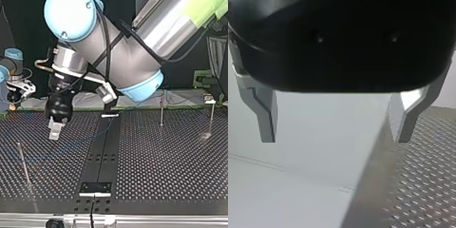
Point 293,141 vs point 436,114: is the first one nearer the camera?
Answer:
No
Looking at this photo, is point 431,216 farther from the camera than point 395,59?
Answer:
Yes
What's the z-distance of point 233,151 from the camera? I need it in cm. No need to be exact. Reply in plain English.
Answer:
Point 233,151 appears at a camera distance of 168 cm.
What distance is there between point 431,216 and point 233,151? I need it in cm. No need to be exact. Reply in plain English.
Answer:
The actual distance between point 431,216 and point 233,151 is close to 139 cm.
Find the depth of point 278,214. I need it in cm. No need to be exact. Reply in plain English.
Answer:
Relative to the camera, point 278,214 sits at a depth of 136 cm.
